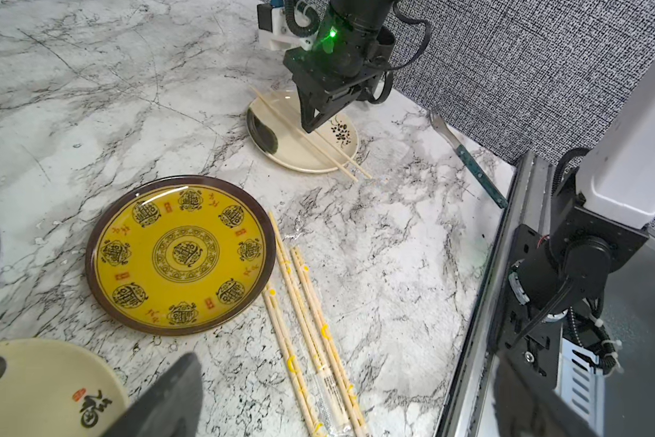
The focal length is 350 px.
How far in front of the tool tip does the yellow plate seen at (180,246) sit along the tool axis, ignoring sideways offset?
18.7 centimeters
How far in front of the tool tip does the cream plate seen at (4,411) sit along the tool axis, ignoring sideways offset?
6.5 centimeters
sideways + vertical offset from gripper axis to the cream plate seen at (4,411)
left 20.2 centimeters / down 12.9 centimeters
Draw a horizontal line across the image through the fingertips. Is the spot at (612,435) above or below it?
below
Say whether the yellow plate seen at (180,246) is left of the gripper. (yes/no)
yes
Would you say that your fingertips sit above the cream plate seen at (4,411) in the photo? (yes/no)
yes
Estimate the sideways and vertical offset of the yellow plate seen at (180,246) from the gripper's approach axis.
left 14.2 centimeters / down 11.1 centimeters
